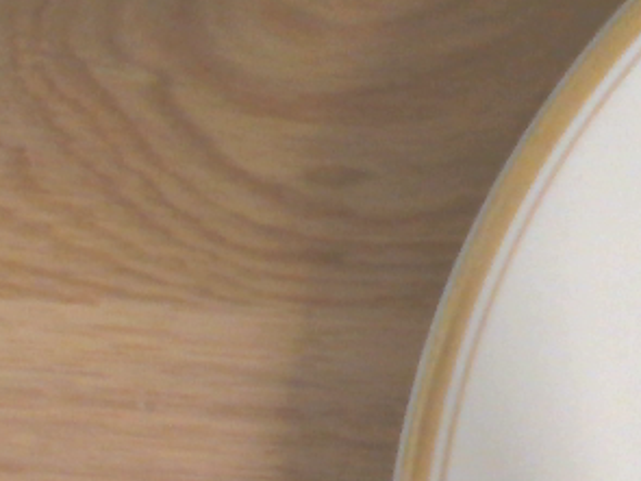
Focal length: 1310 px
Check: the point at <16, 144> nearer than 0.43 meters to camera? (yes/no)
yes

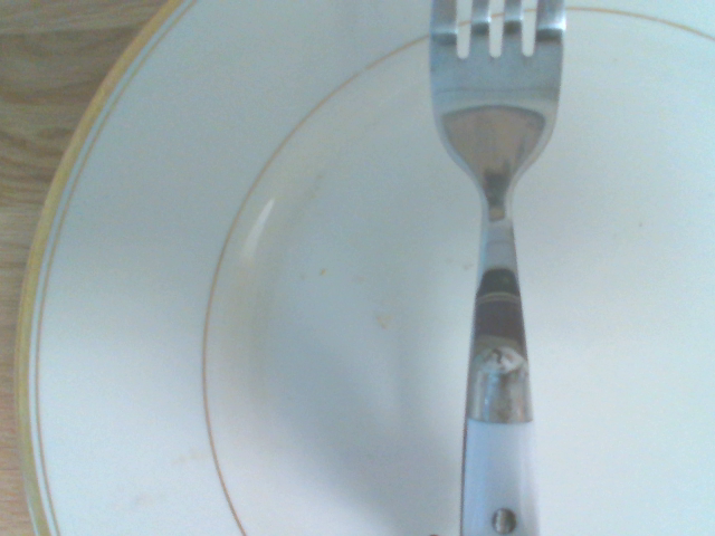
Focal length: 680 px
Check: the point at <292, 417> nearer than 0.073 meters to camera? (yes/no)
no

